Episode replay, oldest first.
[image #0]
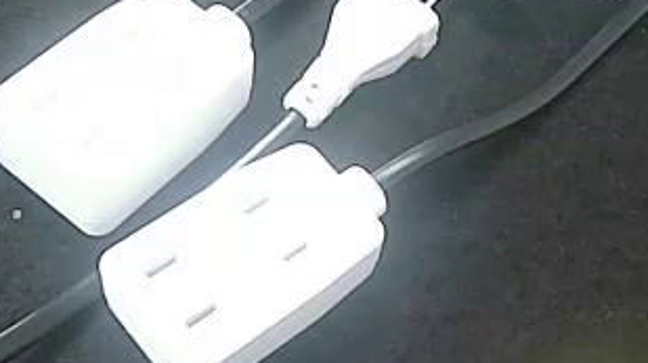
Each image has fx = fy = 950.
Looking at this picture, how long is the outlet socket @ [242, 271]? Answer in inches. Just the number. 2.2
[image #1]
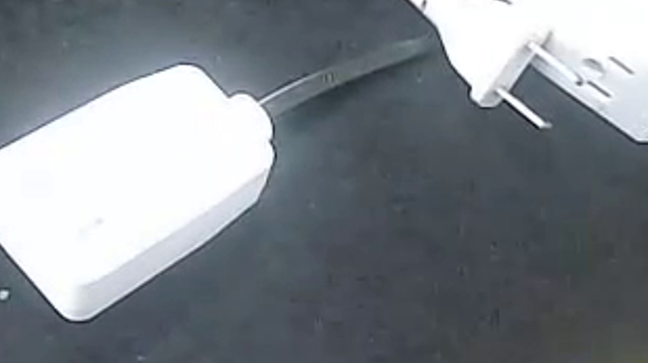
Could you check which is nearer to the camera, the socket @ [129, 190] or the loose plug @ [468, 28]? socket
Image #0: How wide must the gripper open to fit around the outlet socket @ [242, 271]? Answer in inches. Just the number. 1.3
